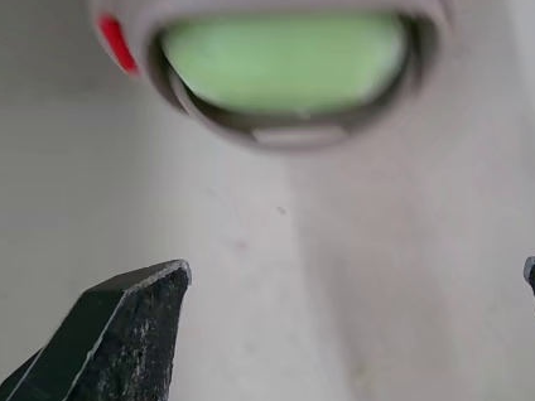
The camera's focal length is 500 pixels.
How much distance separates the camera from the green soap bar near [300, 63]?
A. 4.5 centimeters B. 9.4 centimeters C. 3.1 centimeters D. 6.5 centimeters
B
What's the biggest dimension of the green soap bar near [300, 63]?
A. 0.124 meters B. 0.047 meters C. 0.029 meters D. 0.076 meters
B
